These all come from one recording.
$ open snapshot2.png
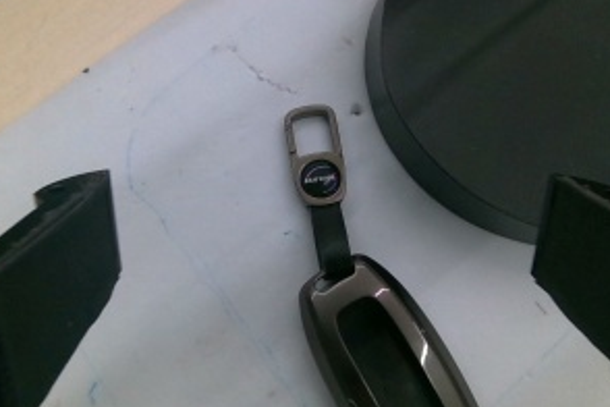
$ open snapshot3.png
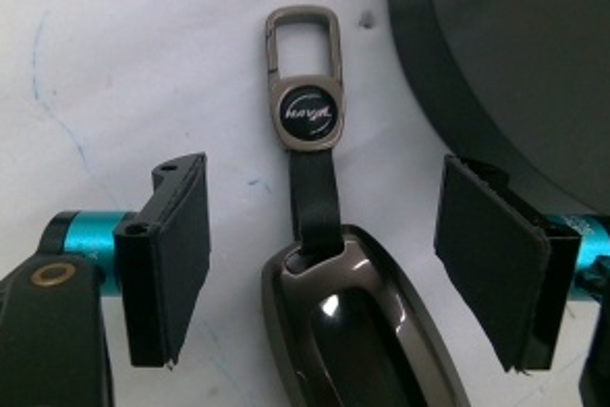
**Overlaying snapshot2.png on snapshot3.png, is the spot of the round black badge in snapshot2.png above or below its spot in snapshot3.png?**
below

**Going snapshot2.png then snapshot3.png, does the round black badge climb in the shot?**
yes

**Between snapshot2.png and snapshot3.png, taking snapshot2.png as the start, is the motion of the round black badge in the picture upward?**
yes

